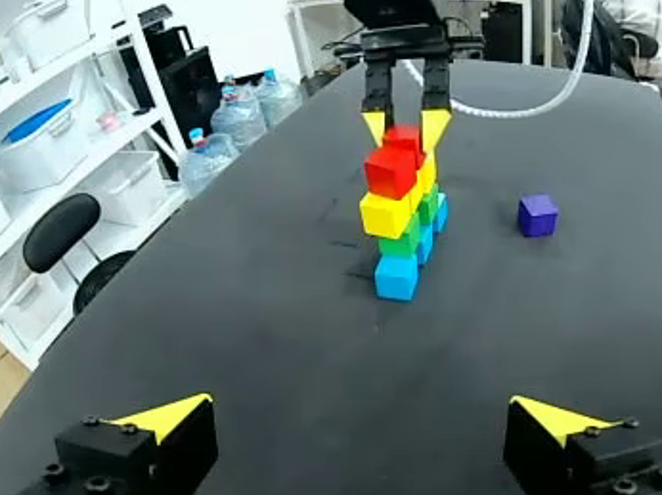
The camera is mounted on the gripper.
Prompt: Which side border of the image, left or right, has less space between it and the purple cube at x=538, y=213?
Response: right

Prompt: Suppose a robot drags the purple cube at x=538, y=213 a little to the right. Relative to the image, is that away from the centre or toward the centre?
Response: away from the centre

